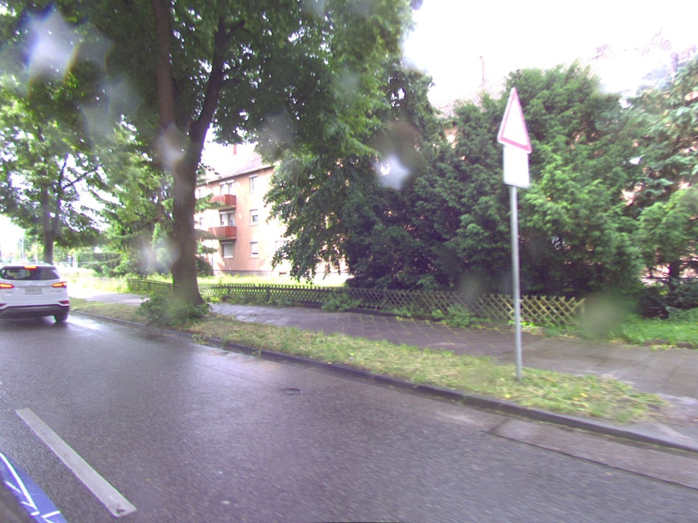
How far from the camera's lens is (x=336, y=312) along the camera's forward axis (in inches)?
488

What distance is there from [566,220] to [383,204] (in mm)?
7633

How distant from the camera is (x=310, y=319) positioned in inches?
453

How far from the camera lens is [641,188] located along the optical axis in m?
9.42

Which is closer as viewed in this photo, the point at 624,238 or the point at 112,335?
the point at 624,238

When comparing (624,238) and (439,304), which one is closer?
(624,238)

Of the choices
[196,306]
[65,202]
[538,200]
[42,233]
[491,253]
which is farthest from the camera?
[65,202]

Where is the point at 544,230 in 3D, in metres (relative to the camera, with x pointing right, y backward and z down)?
(4.36, -9.56, -0.67)

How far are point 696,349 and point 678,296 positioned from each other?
4394 millimetres

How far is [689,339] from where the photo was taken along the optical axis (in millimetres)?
7005

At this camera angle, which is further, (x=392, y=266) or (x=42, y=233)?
(x=42, y=233)

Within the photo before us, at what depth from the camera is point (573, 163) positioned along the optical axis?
29.4ft

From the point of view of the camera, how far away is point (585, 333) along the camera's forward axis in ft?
26.1

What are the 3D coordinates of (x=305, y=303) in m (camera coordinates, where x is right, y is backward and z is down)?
(-1.34, -13.59, 1.27)

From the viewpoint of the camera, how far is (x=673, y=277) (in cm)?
1047

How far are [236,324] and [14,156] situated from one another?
1634 centimetres

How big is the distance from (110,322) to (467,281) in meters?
10.1

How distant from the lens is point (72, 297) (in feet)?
37.6

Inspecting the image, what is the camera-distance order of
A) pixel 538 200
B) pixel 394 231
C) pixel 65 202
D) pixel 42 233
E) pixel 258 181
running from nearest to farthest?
pixel 538 200 → pixel 394 231 → pixel 42 233 → pixel 65 202 → pixel 258 181

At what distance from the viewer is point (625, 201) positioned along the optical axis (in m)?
9.46

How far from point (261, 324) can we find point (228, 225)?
31.8m

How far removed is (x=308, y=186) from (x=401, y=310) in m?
8.55

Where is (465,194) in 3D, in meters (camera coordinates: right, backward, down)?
(2.88, -10.70, -1.61)
